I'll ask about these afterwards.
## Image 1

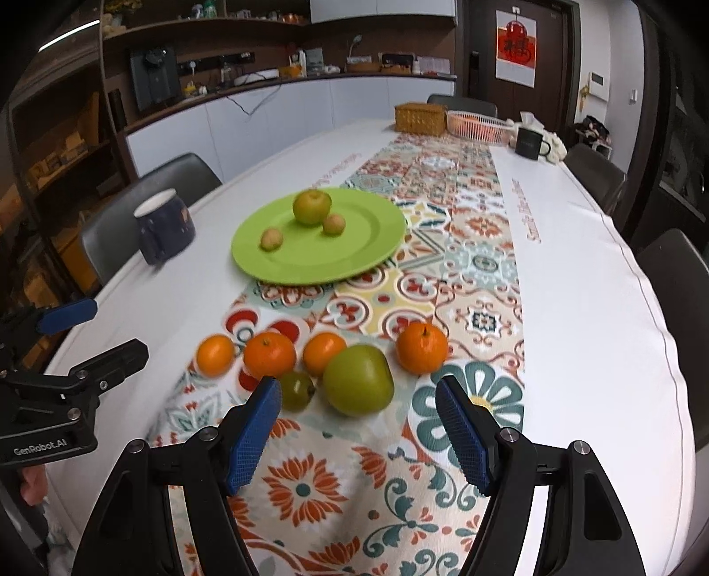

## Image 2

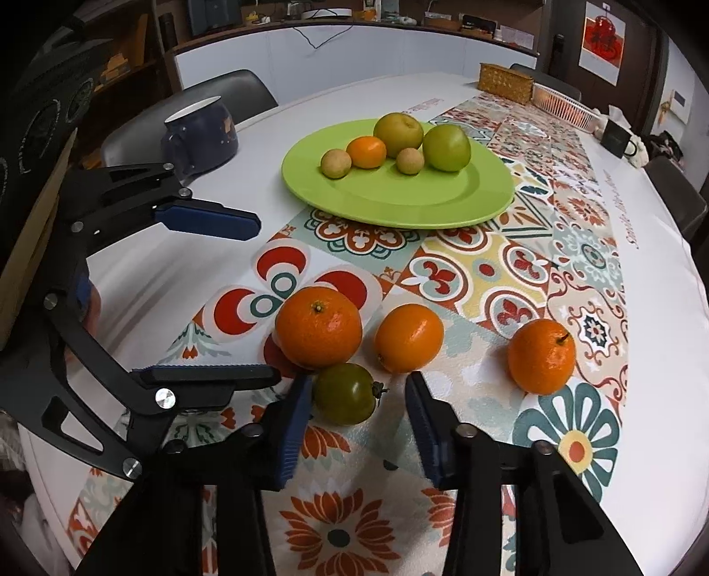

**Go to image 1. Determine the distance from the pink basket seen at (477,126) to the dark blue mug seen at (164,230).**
About 35.5 inches.

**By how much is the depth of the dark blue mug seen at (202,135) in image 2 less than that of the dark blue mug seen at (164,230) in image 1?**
3.2 inches.

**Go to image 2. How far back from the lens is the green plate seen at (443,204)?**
About 7.9 inches.

